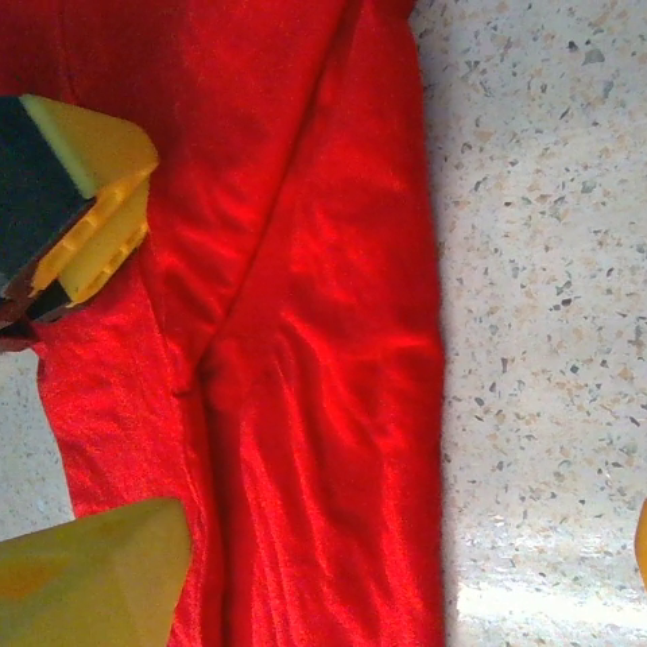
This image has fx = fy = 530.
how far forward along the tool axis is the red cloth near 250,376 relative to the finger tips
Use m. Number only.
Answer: 0.106
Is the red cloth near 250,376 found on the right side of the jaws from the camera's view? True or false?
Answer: False.
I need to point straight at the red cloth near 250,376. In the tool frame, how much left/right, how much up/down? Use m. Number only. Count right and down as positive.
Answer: (-0.061, 0.034)
